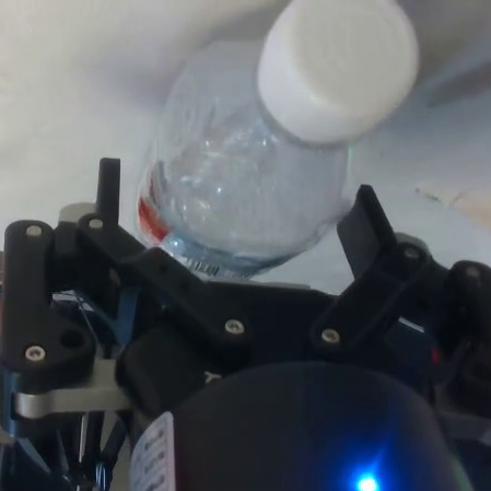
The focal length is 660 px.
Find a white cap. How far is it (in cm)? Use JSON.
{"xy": [337, 66], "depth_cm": 14.1}
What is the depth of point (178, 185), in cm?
19.8
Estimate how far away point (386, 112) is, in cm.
14.6
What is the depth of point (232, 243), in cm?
20.4
